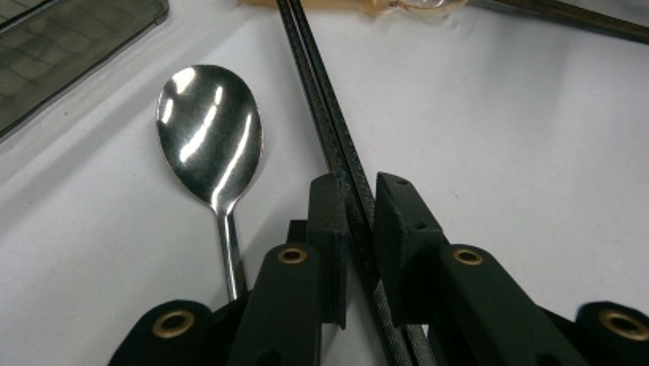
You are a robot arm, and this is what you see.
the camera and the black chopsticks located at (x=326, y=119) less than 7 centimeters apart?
no

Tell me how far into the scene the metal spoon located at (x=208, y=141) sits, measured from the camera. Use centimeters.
11.9

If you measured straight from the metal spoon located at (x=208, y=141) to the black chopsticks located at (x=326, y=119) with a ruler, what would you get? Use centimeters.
4.1

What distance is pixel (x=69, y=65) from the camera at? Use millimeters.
131

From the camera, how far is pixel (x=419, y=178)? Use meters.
0.138

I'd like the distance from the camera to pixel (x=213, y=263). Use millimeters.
112

